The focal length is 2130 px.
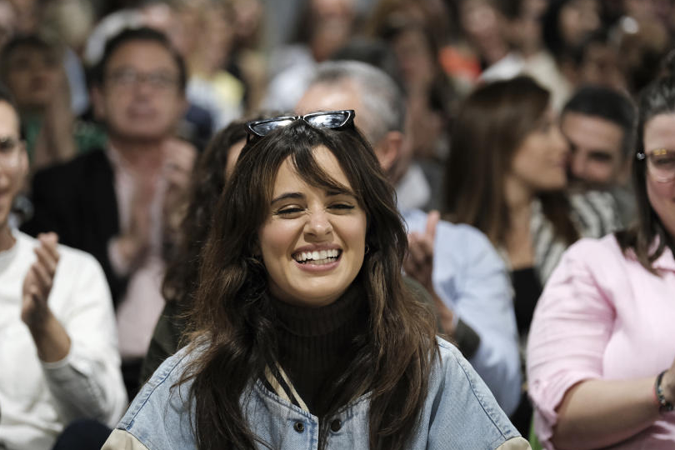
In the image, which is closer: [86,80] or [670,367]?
[670,367]

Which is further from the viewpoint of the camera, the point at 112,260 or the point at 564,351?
the point at 112,260

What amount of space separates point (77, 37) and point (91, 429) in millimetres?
8356

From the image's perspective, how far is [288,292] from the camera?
12.1 feet

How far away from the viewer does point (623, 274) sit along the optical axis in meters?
4.55

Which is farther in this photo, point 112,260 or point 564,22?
point 564,22

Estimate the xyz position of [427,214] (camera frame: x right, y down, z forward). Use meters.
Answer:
(0.27, -0.03, 6.35)

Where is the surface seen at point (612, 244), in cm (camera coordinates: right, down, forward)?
(61, 4, 471)

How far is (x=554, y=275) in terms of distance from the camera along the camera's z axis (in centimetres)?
477

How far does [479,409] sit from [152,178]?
342 cm

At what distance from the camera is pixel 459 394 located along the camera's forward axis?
368cm

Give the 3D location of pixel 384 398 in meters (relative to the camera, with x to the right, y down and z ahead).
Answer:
(0.08, 0.29, 3.61)

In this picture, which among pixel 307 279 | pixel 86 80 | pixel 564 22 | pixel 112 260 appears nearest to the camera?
pixel 307 279

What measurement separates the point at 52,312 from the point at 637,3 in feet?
31.1

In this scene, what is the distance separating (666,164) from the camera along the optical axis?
4.49 metres

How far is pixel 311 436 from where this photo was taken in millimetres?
3623

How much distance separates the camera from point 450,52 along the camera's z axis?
13.0 metres

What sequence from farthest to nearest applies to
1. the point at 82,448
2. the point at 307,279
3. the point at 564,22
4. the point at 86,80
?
the point at 564,22, the point at 86,80, the point at 82,448, the point at 307,279

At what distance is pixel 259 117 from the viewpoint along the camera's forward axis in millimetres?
4707

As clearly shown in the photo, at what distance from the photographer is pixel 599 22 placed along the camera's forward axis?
42.9 ft

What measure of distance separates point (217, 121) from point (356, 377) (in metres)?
7.71

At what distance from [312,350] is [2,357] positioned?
1527 millimetres

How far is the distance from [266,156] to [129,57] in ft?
11.6
